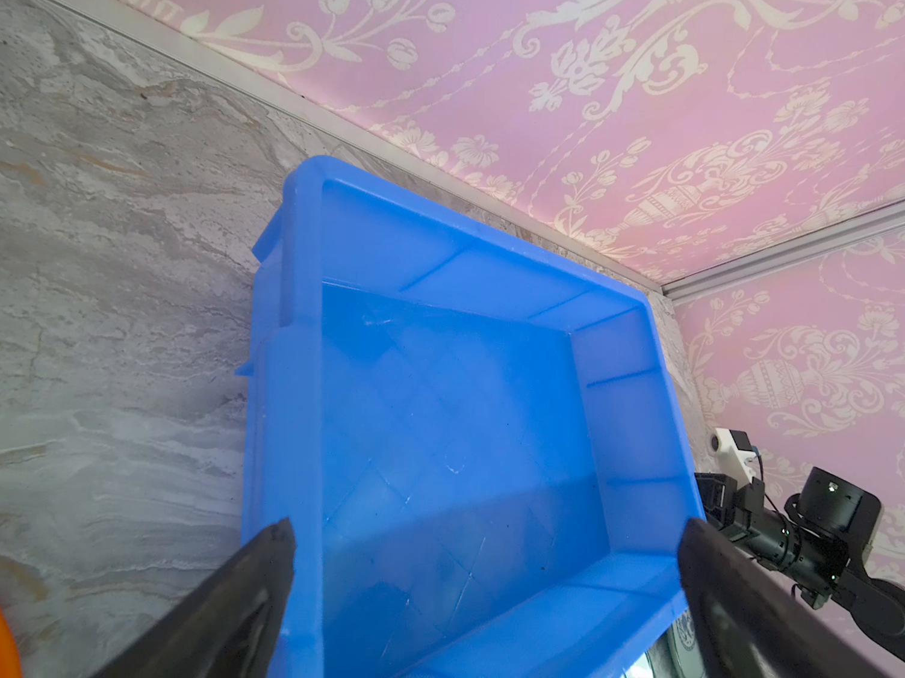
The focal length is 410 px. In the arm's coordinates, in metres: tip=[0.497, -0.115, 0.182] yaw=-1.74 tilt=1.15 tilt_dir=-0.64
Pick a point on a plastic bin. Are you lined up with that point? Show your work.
Plastic bin: at (468, 456)
Where the gripper would land if lowered vertically: (240, 542)
Gap right in the image ≈ 0.142 m
Gap up in the image ≈ 0.052 m
Image right, in the arm's axes = (cos(yaw), sin(yaw)) = (cos(-1.74), sin(-1.74)) = (-0.168, -0.986)
Image up, in the arm's axes = (-sin(yaw), cos(yaw)) = (0.986, -0.168)
Move = gap right × image right + gap up × image up = 0.142 × (-0.168, -0.986) + 0.052 × (0.986, -0.168) = (0.027, -0.149) m
New position = tip + move = (0.497, -0.115) + (0.027, -0.149) = (0.524, -0.264) m
Length of the move = √(0.027² + (-0.149)²) = 0.151 m
Lined up (within 0.02 m)? 0.151 ≥ 0.02, so no
